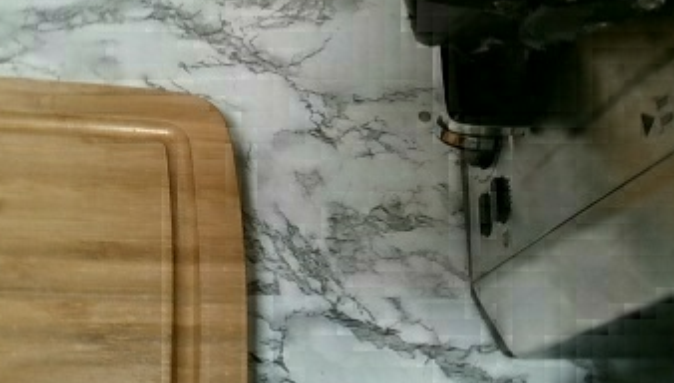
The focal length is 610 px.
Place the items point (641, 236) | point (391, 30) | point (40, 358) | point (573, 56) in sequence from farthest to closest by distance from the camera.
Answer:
point (391, 30) → point (40, 358) → point (573, 56) → point (641, 236)

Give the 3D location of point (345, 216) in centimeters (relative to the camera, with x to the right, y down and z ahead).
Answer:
(0.4, 1.1, 26.8)

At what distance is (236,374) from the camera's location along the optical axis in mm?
222

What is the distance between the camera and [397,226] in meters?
0.269

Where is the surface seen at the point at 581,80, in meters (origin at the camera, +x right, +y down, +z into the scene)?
(0.065, -0.029, 0.160)

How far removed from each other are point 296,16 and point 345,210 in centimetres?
10.2

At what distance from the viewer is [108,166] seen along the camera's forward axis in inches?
9.60

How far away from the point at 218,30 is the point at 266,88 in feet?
0.124

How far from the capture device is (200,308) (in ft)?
0.748

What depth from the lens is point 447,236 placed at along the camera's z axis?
0.270 m

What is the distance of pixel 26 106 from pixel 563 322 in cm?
21.4

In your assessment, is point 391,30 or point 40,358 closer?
point 40,358

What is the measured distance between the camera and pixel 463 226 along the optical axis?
0.272 metres

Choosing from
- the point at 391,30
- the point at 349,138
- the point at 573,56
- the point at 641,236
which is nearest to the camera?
the point at 641,236

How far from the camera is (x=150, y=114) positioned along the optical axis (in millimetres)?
254

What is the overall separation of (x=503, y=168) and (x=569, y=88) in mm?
50

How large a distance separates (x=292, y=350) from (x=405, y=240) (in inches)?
2.61

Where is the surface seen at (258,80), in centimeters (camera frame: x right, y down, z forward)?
(-3.6, -5.1, 28.6)

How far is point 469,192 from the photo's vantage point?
9.65 inches

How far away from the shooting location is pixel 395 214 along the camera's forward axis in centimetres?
27.1

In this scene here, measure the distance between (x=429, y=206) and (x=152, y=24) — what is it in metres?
0.154

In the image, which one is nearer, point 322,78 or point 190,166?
point 190,166

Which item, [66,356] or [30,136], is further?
[30,136]
